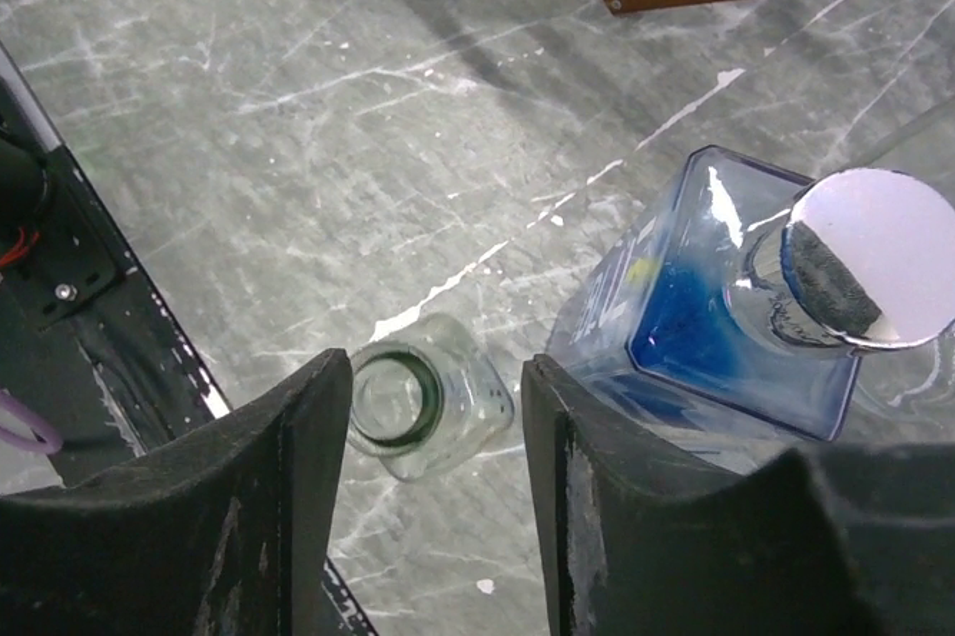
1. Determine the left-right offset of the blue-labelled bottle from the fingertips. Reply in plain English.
Just about 6.4 cm right.
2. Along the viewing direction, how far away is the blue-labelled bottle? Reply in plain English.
11.2 cm from the camera.
